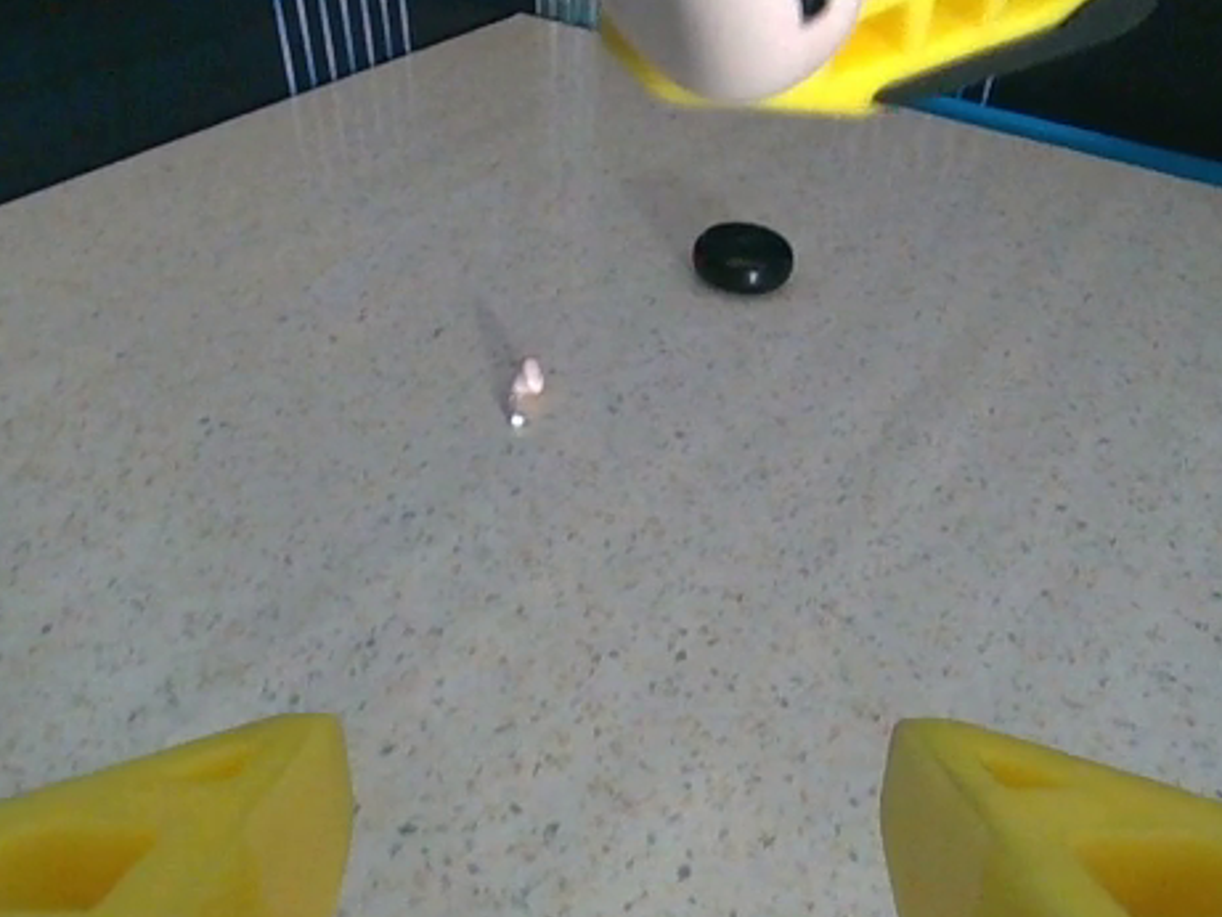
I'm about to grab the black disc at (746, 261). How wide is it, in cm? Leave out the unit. 4.7
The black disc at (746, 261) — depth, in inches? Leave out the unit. 19.3
